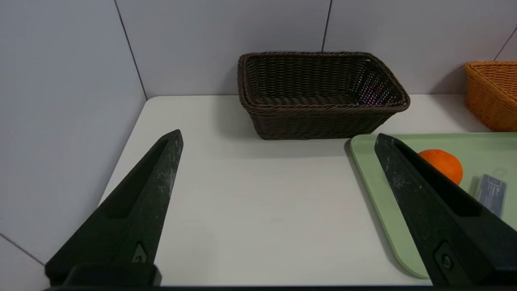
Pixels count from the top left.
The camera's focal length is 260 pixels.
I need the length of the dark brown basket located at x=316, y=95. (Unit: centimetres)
In the real world, the longest dimension of the dark brown basket located at x=316, y=95 is about 29.0 centimetres.
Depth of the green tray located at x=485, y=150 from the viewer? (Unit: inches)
From the lens, the green tray located at x=485, y=150 is about 19.1 inches away.
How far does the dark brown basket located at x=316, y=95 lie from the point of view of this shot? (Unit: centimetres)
The depth of the dark brown basket located at x=316, y=95 is 60.2 centimetres.
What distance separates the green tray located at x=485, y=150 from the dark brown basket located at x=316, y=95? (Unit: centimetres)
A string stretched from the green tray located at x=485, y=150 to the dark brown basket located at x=316, y=95 would measure 34.0 centimetres.
